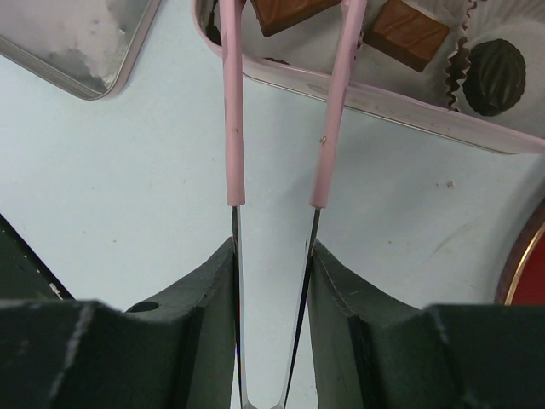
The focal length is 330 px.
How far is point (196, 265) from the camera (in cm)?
22.0
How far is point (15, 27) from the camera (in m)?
0.21
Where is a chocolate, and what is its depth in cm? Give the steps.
Pixel: (404, 33)
Edges: (376, 17), (436, 52)
Size in pixels = sqrt((436 - 376)^2 + (52 - 17)^2) = 69 px
True size ≈ 3.3 cm
Distance from the camera = focal length * true size / size in pixels = 330 * 3.3 / 69 = 15.8 cm
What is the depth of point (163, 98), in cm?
20.4
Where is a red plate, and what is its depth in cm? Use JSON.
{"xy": [526, 260], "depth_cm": 16.1}
